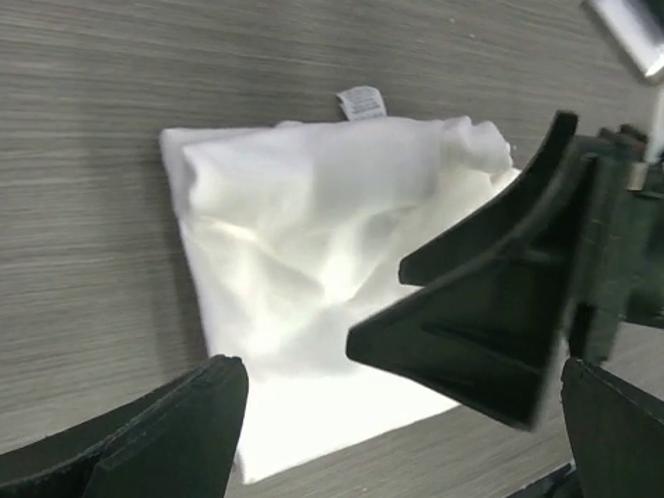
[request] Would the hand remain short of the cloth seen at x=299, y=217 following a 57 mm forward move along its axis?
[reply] yes
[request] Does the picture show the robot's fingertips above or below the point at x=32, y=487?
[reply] above
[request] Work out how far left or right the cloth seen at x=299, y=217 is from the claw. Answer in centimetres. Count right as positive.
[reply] -5.4
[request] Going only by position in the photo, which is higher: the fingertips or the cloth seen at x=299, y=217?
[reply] the cloth seen at x=299, y=217
